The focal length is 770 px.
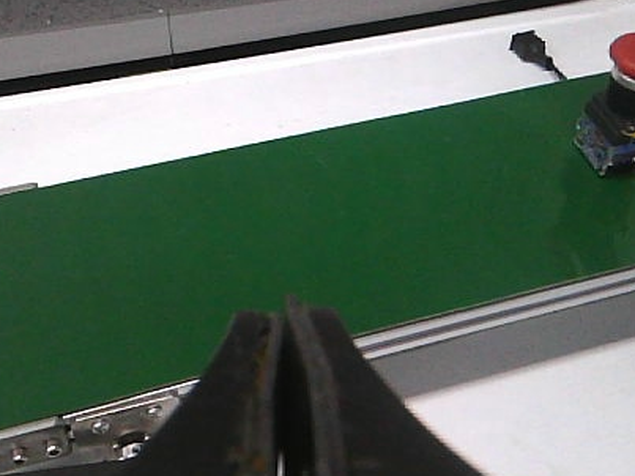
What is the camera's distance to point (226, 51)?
2.095 ft

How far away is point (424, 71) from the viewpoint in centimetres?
63.6

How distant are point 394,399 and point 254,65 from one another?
1.888 ft

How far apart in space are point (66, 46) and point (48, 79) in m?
0.036

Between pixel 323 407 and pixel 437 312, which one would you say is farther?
pixel 437 312

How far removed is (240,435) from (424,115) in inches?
17.05

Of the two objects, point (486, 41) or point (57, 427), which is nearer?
point (57, 427)

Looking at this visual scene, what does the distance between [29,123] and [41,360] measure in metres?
0.272

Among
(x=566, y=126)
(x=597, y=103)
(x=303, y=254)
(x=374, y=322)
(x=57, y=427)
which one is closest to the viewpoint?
(x=57, y=427)

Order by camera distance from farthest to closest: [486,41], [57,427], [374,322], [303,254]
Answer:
[486,41], [303,254], [374,322], [57,427]

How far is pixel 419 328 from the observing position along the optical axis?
1.286 ft

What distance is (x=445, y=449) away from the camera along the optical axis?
79mm

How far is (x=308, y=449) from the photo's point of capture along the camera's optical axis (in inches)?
3.69

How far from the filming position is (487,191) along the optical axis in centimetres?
45.0

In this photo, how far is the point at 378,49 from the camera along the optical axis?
65.6cm

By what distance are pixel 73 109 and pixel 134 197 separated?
0.191 m

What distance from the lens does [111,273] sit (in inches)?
15.87

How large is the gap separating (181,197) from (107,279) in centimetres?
6.8

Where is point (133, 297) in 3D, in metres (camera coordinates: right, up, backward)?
(-0.094, -0.030, -0.394)

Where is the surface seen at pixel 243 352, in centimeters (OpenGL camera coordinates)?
(-0.9, -1.4, -9.8)

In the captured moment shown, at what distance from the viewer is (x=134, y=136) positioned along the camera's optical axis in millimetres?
575

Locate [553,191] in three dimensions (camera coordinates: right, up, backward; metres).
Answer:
(0.135, 0.027, -0.453)

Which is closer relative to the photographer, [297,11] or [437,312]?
[437,312]
